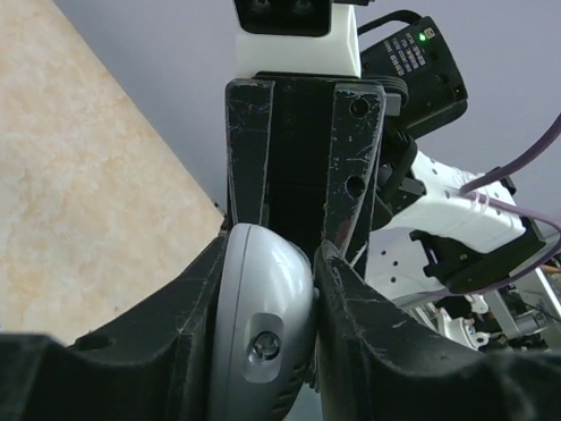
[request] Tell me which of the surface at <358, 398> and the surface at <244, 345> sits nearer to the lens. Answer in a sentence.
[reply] The nearer one is the surface at <358, 398>.
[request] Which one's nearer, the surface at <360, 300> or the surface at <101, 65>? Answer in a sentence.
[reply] The surface at <360, 300> is in front.
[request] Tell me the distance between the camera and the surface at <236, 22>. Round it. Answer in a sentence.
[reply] The surface at <236, 22> sits about 79 cm away.
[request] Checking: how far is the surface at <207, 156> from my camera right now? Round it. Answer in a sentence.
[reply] It's about 92 cm away.
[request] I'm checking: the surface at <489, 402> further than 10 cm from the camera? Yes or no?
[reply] No
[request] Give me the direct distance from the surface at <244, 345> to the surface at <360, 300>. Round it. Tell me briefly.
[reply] Straight line: 3 cm.
